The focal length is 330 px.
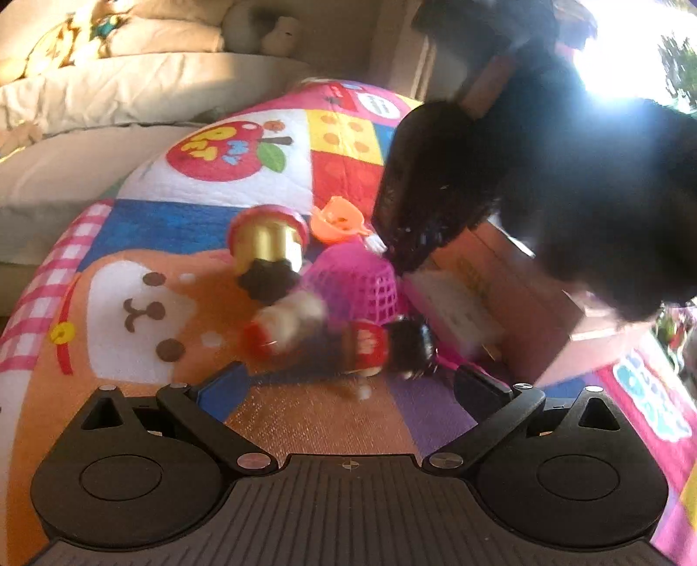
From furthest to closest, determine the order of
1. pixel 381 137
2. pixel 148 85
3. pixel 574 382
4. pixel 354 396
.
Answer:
pixel 148 85 > pixel 381 137 > pixel 574 382 > pixel 354 396

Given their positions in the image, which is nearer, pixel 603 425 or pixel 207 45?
pixel 603 425

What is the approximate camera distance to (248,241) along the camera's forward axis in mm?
187

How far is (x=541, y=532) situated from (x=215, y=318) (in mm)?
182

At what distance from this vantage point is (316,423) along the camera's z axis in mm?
142

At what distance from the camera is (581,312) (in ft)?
0.495

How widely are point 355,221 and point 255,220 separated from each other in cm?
10.4

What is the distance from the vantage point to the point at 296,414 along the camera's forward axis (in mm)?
143

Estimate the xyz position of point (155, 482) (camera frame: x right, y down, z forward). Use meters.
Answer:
(-0.039, 0.039, 0.048)

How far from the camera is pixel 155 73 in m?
0.776

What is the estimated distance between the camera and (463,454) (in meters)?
0.062

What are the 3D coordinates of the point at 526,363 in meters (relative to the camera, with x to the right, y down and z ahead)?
(0.117, 0.050, 0.188)

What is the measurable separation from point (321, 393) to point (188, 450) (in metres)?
0.100

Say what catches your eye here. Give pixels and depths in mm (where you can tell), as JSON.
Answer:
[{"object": "red cap", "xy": [260, 341], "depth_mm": 142}, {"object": "white block", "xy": [453, 314]}, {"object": "cardboard box", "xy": [514, 279], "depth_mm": 200}, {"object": "upturned pink mesh basket", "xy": [357, 279]}, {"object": "orange toy cup", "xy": [336, 220], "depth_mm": 268}, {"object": "red label", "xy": [370, 346]}]

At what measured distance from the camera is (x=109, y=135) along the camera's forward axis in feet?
2.354

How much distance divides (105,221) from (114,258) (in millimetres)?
58

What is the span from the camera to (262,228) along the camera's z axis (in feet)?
0.621

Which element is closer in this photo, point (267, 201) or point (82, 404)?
point (82, 404)
